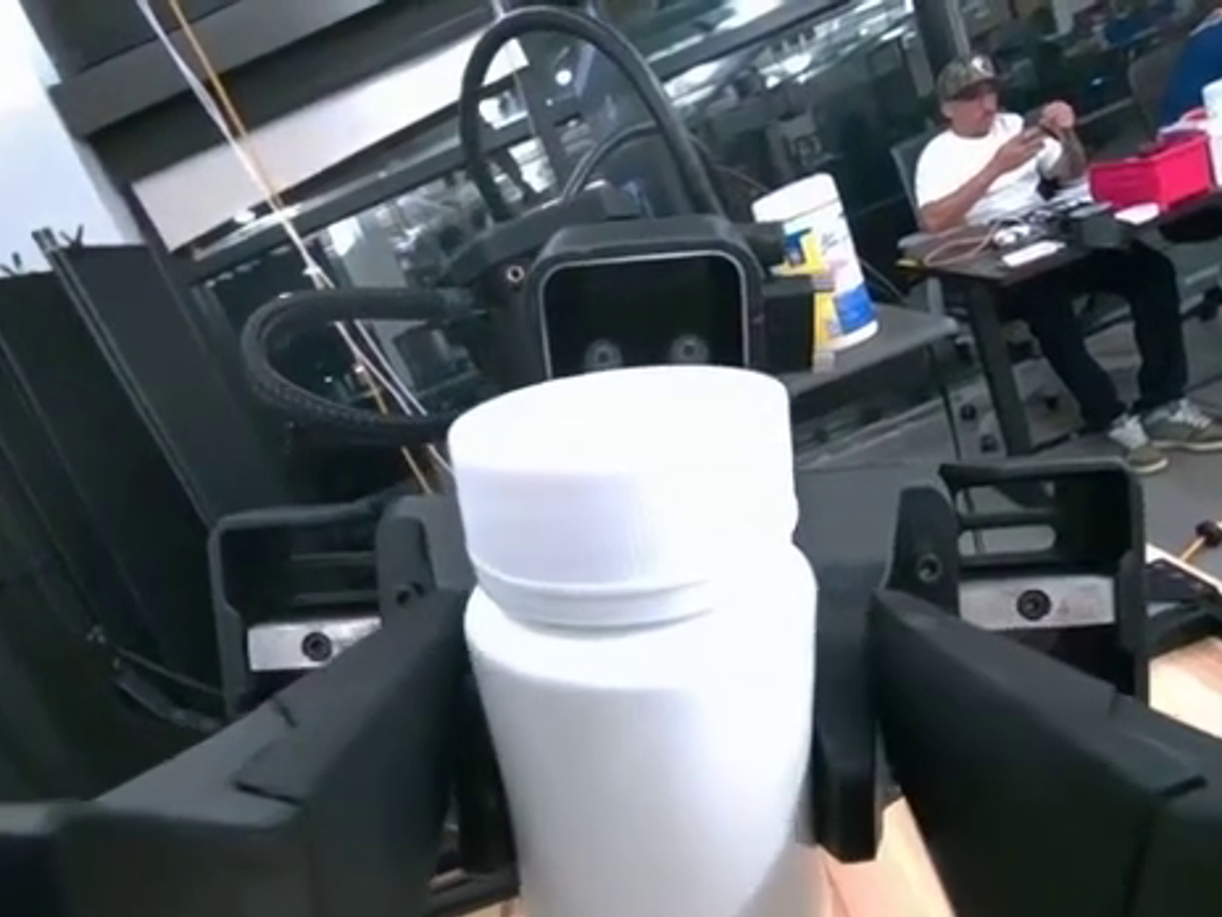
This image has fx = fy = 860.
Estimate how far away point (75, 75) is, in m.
2.883
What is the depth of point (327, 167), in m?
3.119
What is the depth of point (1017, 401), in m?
2.557
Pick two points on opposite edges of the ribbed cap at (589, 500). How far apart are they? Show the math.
Actual span ≈ 3.2 cm
Edges: (461, 513), (791, 480)
Apparent span = √((791 - 461)² + (513 - 480)²) = 332 px
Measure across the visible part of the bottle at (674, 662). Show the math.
Actual span ≈ 3.4 cm
Edges: (476, 681), (812, 649)
Apparent span = √((812 - 476)² + (681 - 649)²) = 338 px
